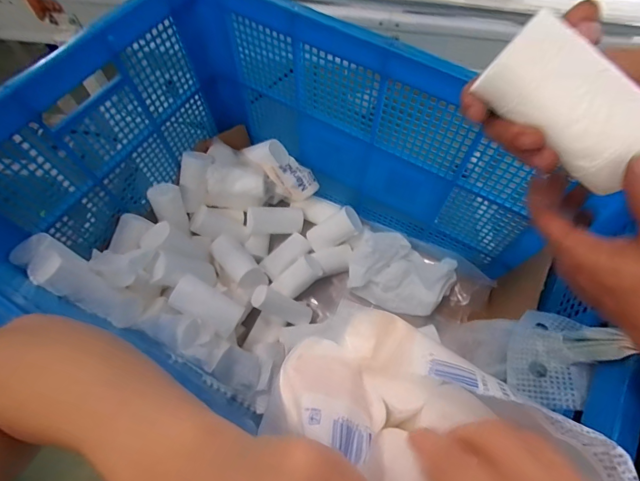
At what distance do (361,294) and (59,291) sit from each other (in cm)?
58.2

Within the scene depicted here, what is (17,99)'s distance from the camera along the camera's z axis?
447mm

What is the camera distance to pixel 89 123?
1.851 feet

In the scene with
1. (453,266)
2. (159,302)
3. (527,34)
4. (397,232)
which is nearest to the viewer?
(527,34)

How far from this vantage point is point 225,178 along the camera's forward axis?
2.636ft

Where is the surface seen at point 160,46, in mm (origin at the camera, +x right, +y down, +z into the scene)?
(-267, -323, 602)

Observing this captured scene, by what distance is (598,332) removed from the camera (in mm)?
346

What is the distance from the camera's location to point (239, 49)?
0.65 meters

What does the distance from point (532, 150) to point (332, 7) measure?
66.6 cm

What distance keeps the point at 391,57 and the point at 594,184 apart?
13.58 inches

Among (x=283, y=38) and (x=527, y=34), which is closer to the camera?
(x=527, y=34)

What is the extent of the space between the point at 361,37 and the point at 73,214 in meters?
0.55

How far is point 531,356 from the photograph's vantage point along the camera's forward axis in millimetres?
395

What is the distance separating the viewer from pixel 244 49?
2.117 feet

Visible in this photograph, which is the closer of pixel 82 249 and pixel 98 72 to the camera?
pixel 98 72

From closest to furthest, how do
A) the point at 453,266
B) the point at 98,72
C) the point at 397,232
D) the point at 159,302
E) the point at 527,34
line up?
the point at 527,34, the point at 98,72, the point at 159,302, the point at 453,266, the point at 397,232

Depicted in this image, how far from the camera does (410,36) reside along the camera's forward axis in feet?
2.48

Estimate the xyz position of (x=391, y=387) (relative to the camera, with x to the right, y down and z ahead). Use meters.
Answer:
(0.041, 0.083, 0.195)

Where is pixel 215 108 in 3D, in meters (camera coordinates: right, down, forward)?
(-0.230, -0.290, 0.787)

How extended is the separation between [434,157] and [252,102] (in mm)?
408

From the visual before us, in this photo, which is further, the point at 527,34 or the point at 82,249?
the point at 82,249

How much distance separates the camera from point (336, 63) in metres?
0.56

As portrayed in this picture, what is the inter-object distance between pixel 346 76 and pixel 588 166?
0.41 meters
